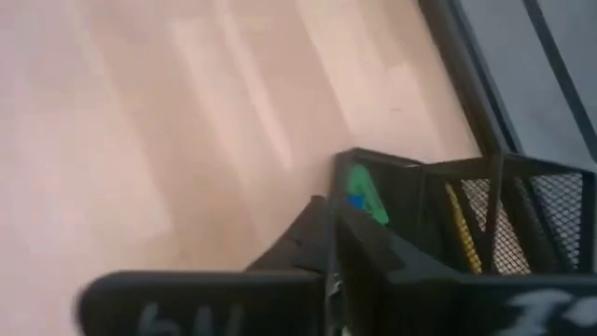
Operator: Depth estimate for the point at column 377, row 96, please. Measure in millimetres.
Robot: It's about 236 mm away.
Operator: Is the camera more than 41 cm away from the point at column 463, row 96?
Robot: No.
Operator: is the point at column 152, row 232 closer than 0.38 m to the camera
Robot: Yes.
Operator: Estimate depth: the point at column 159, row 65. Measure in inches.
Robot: Around 8.2 in.
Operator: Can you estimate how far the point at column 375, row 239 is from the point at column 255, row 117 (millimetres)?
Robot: About 160 mm, straight-line.
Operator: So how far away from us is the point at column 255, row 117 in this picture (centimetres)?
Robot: I'd estimate 21.7 cm.
